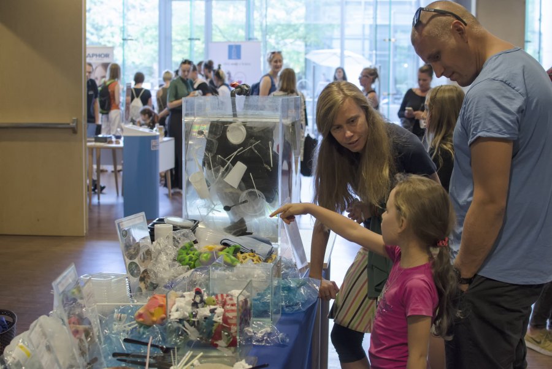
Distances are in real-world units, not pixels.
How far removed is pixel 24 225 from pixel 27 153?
0.65 m

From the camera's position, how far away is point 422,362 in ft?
4.69

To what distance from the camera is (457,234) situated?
5.42 ft

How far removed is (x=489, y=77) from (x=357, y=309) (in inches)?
34.5

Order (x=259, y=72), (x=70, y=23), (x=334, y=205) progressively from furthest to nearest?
(x=259, y=72), (x=70, y=23), (x=334, y=205)

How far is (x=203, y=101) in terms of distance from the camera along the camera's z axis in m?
2.36

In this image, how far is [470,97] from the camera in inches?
58.9

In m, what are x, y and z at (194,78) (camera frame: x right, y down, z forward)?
(-1.14, -1.50, 8.59)

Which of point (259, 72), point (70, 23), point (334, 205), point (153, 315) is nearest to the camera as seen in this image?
point (153, 315)

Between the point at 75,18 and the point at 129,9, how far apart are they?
770 cm

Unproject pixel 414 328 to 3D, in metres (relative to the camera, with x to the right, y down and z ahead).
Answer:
(0.33, 0.34, 1.45)

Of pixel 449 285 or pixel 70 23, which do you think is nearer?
pixel 449 285

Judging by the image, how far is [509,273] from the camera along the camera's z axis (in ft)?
5.00

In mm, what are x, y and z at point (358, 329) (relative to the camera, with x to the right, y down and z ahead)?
(267, 469, 1979)

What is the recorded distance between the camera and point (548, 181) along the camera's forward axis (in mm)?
1503

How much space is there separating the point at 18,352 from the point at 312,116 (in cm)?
1169

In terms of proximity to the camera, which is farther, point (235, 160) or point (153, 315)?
point (235, 160)

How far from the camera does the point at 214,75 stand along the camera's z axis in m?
8.88

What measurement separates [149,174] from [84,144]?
717 mm

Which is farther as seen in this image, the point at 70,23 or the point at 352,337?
the point at 70,23

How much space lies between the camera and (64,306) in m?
1.26

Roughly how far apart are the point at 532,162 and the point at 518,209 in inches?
4.8

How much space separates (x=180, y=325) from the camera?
53.8 inches
